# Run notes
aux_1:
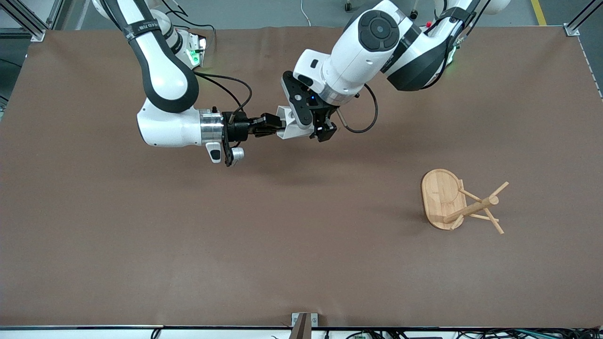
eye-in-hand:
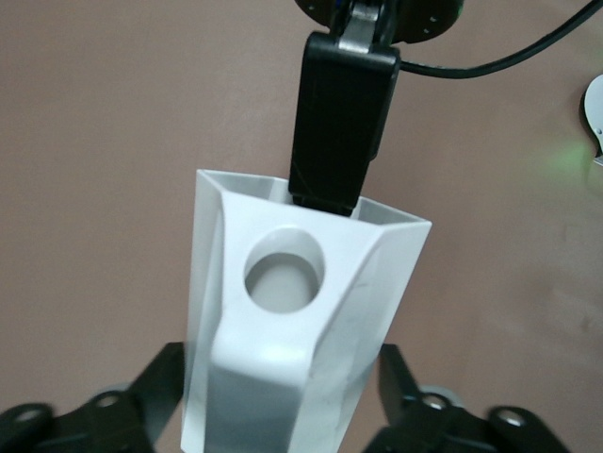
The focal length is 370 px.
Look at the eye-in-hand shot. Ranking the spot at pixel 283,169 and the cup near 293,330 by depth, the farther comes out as the spot at pixel 283,169.
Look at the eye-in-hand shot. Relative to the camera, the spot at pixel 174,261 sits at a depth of 474 millimetres.
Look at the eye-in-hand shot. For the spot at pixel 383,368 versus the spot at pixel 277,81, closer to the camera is the spot at pixel 383,368.
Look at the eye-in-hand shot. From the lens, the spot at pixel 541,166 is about 593 millimetres away.
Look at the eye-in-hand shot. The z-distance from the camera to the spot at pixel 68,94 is 473 millimetres.
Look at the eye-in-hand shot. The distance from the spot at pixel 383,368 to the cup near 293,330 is 61 millimetres.
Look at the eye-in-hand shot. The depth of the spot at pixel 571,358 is 562 millimetres.
